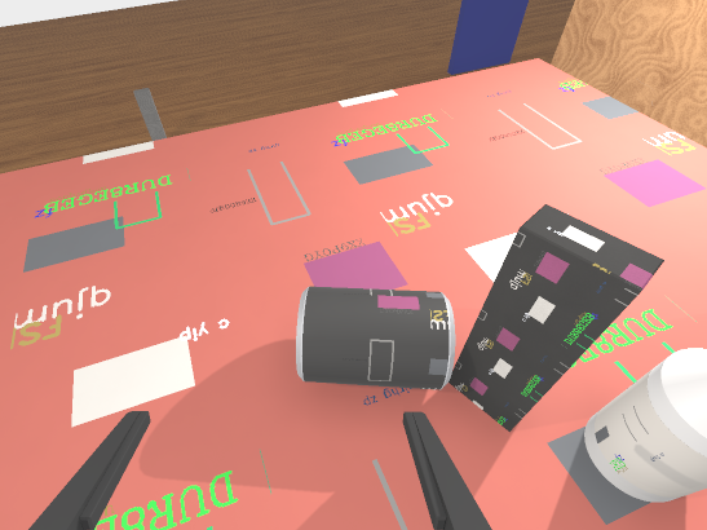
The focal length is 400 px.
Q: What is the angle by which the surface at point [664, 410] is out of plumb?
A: 0°
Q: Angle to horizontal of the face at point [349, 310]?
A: 4°
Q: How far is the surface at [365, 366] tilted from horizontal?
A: 67°
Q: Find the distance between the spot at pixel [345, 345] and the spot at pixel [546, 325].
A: 12.2 cm
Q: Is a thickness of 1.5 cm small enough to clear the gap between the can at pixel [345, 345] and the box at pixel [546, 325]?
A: no
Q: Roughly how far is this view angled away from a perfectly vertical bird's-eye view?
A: 42°
